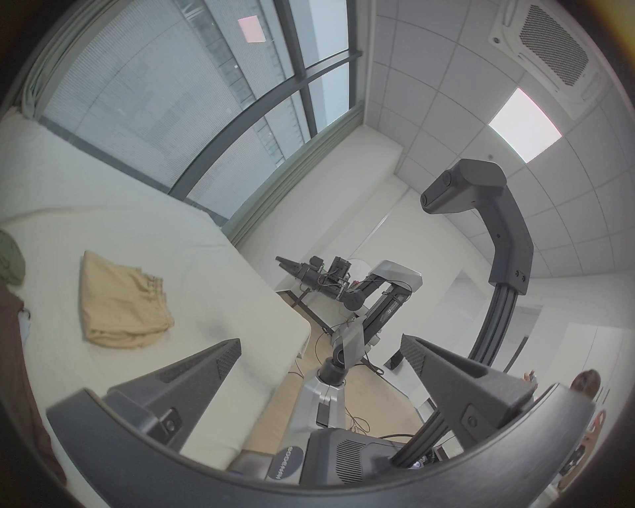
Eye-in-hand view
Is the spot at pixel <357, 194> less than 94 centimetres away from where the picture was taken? no
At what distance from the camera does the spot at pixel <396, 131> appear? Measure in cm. 208.4 centimetres
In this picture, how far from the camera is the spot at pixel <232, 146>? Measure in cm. 129.2 centimetres
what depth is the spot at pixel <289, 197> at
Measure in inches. 89.9 inches
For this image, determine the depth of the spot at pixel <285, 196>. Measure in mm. 2286 millimetres
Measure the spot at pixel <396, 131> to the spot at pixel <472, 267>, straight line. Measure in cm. 276.3 centimetres
